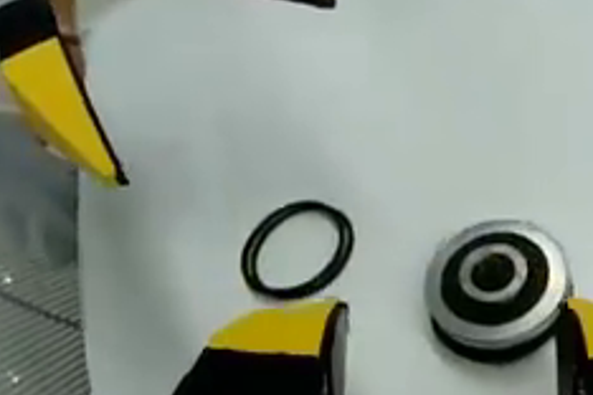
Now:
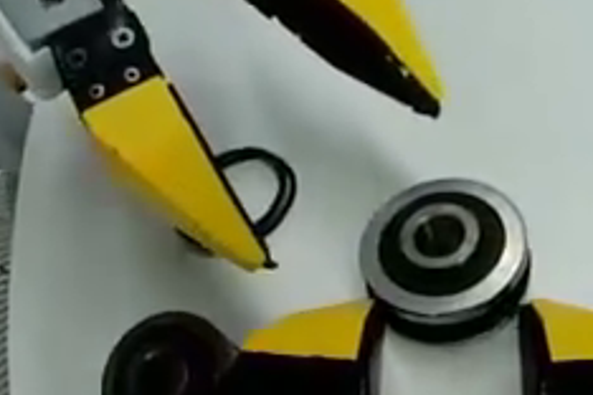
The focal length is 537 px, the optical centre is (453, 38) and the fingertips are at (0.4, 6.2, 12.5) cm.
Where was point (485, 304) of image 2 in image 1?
[535, 329]
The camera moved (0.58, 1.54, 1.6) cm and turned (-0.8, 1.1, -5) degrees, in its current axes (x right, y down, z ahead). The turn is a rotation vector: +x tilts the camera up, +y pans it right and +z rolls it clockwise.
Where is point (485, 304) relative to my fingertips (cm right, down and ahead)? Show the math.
Match in image 1: (535, 329)
Lens distortion: too large to triangulate
Depth ≈ 11.2 cm
Right of the camera ≈ 0.7 cm
Down from the camera ≈ 6.1 cm
Offset = (right, down, depth) - fingertips = (0.7, 6.1, 11.2) - (0.4, 6.2, 12.5) = (0.3, -0.1, -1.3) cm
Between the fingers? yes
